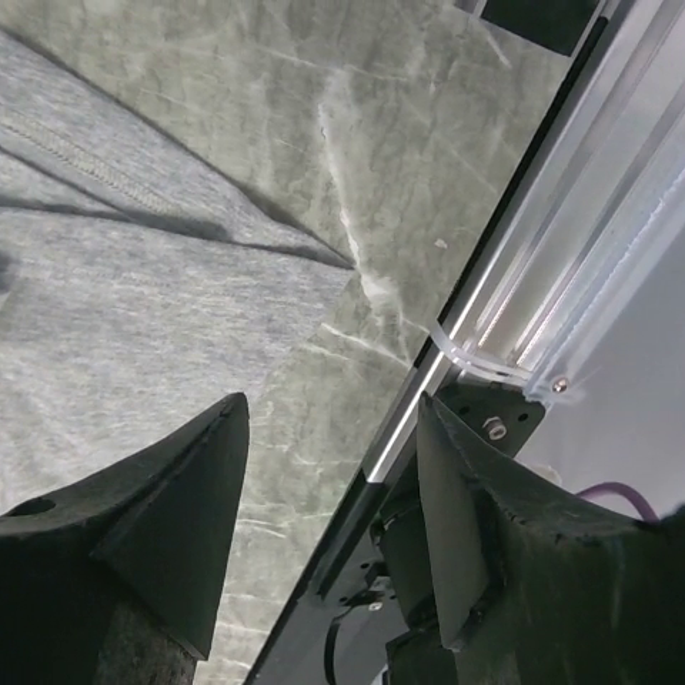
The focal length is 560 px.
> Compute the distance from the fingertips to the grey cloth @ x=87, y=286.
About 119 mm from the grey cloth.
